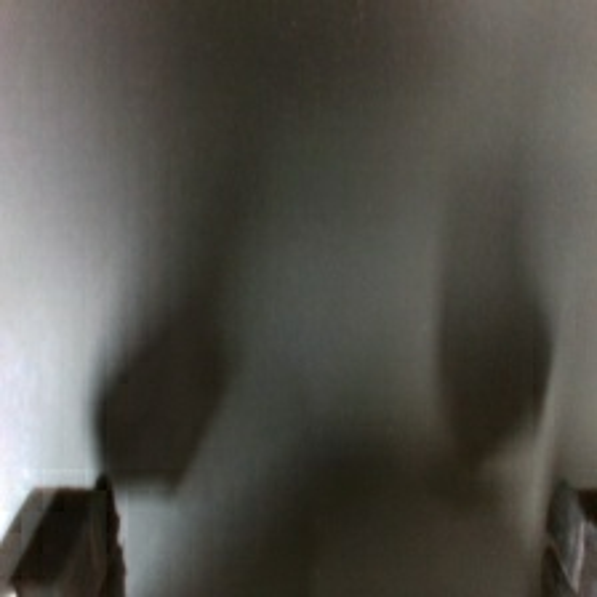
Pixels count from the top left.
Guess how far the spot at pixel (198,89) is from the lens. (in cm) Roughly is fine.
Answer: around 7 centimeters
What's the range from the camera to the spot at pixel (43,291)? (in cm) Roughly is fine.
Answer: around 8 centimeters
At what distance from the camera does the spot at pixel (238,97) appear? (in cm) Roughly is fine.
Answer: around 7 centimeters
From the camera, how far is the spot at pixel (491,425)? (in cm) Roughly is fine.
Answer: around 9 centimeters
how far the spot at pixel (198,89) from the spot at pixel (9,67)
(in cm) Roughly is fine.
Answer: around 3 centimeters
